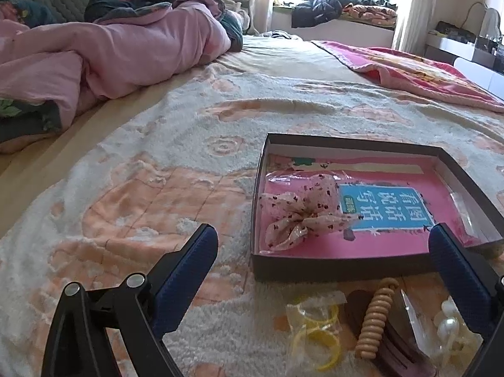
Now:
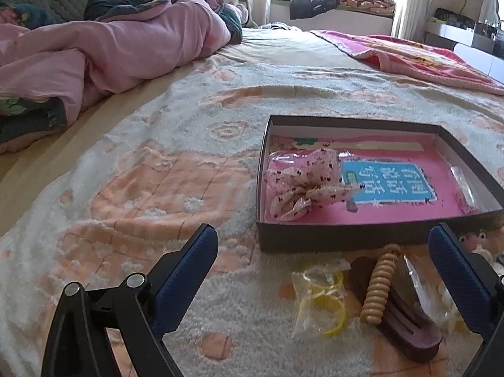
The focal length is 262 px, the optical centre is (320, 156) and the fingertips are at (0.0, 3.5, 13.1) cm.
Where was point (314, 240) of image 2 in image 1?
[310, 271]
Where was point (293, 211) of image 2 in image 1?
[289, 240]
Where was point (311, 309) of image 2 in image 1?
[306, 344]
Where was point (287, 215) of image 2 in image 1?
[283, 245]
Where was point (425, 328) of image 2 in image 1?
[419, 363]
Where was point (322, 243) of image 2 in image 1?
[317, 275]
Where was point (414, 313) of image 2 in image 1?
[409, 348]
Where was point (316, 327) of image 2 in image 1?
[310, 363]
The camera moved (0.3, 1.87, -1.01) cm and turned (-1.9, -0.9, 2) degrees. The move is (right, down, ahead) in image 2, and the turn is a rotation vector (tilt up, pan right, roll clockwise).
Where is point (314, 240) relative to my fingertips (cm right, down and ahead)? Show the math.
Match in image 1: (310, 271)
Lens distortion: too large to triangulate
Depth ≈ 22.0 cm
Right of the camera ≈ -0.6 cm
Down from the camera ≈ 7.3 cm
Offset = (right, down, depth) - fingertips = (-0.6, 7.3, 22.0) - (0.0, 3.5, 13.1) = (-0.6, 3.8, 8.9) cm
Between the fingers? no
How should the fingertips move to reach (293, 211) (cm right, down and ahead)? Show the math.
Match in image 1: (289, 240)
Lens distortion: too large to triangulate
Depth ≈ 23.9 cm
Right of the camera ≈ -2.6 cm
Down from the camera ≈ 5.1 cm
Offset = (right, down, depth) - fingertips = (-2.6, 5.1, 23.9) - (0.0, 3.5, 13.1) = (-2.6, 1.6, 10.8) cm
Between the fingers? no
